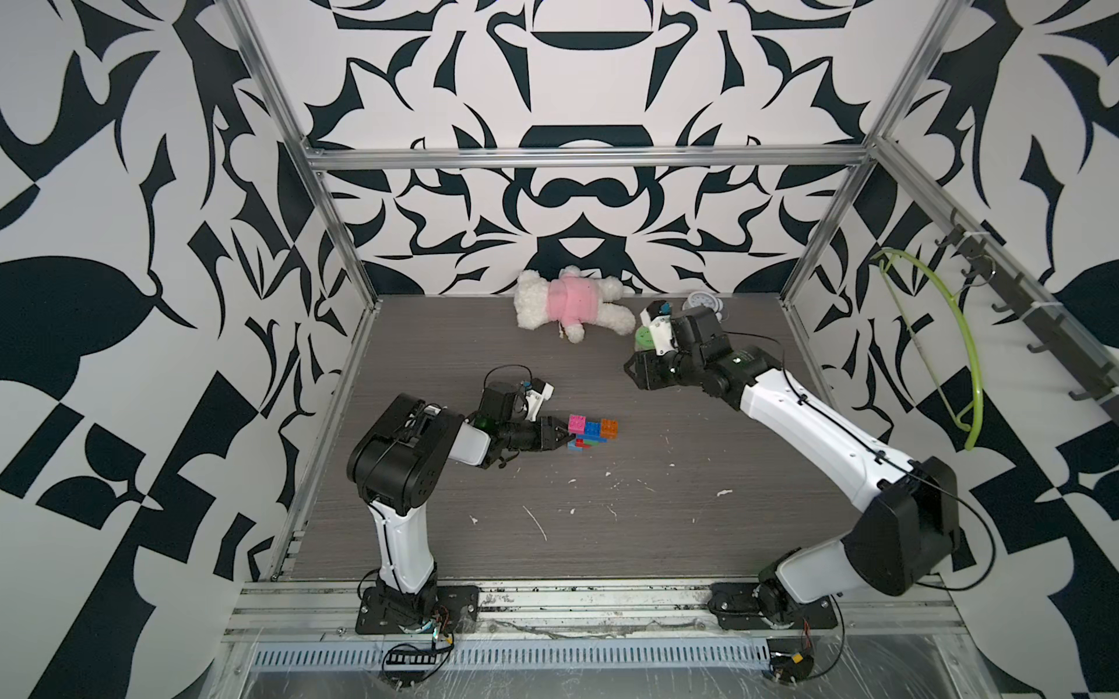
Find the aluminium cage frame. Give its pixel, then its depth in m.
(901, 636), 0.735 m
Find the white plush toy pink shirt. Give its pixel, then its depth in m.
(572, 300), 1.098 m
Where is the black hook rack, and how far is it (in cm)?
(1081, 365), 56.1 cm
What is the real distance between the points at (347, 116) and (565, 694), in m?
1.11
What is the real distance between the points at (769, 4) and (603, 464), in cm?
89.3
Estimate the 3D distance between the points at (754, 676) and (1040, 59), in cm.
100.1
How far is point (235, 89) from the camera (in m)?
0.77
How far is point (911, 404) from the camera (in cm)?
84.9
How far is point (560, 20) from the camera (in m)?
0.77
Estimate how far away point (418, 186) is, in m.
1.02
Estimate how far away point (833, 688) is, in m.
0.69
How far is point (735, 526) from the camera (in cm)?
85.0
